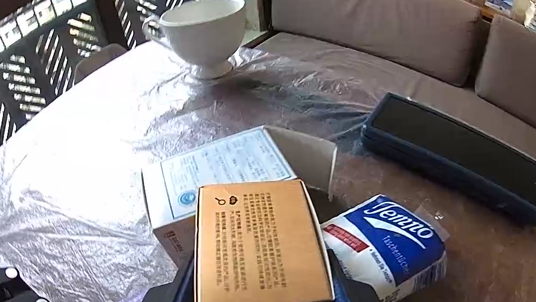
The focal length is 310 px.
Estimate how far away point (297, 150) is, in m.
0.170
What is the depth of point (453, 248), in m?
0.161
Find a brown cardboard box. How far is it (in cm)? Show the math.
Position in the image: (263, 277)
Edges: (196, 271), (328, 263)
Span in pixels = √((328 − 196)² + (271 − 263)²) = 132 px
Real span ≈ 4.4 cm
Depth = focal length × real span ÷ span in pixels = 310 × 4.4 ÷ 132 = 10.3 cm
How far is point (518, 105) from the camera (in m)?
0.842
